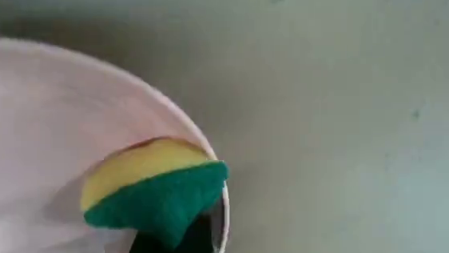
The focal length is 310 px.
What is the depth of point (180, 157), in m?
0.14
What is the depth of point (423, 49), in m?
0.20
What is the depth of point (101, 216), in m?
0.14
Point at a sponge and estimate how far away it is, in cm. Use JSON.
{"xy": [152, 191], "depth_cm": 13.4}
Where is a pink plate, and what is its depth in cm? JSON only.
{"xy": [17, 142], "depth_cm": 13.2}
